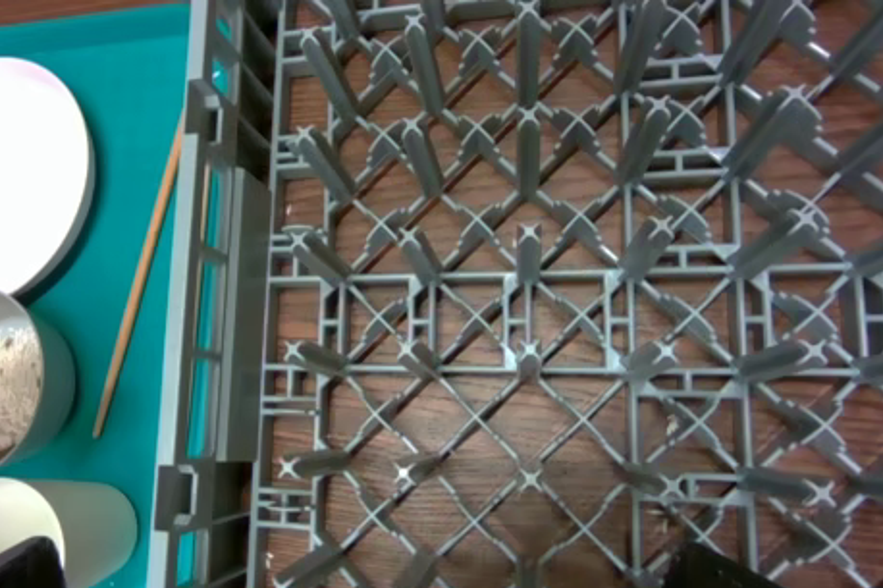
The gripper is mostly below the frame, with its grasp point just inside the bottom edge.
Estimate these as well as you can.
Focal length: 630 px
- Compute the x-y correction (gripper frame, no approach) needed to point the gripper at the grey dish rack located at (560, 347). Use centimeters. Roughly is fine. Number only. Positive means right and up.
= [11, -7]
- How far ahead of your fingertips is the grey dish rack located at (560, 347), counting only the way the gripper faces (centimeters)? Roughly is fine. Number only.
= 24
